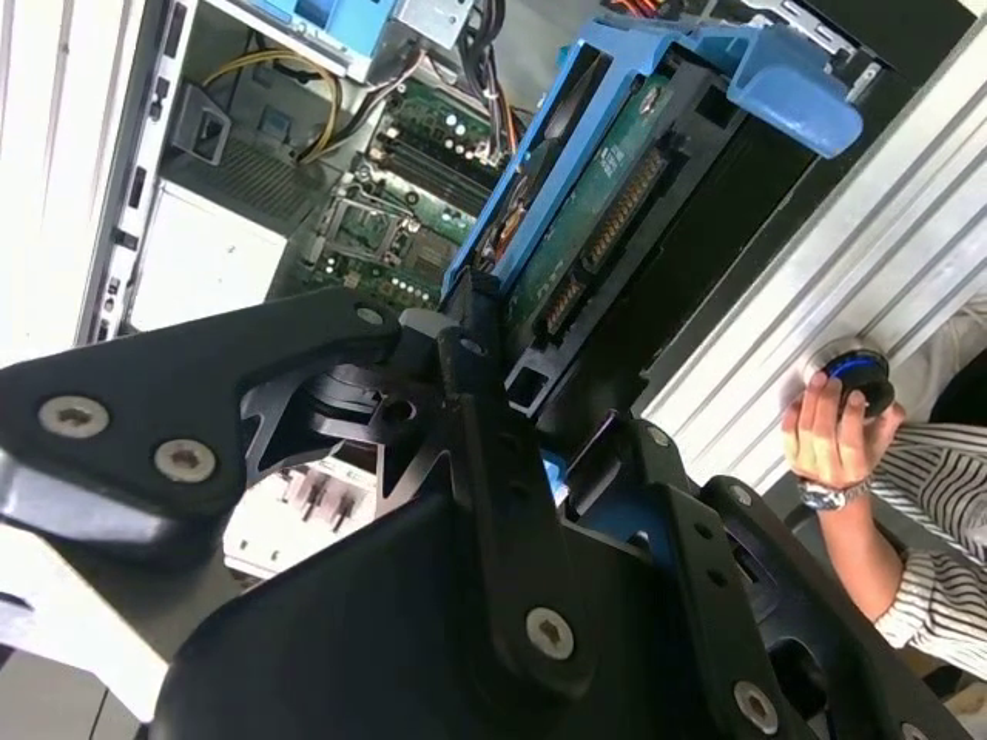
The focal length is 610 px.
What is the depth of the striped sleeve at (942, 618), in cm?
77.5
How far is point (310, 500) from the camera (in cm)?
70.1
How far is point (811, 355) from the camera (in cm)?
59.3
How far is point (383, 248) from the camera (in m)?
0.522
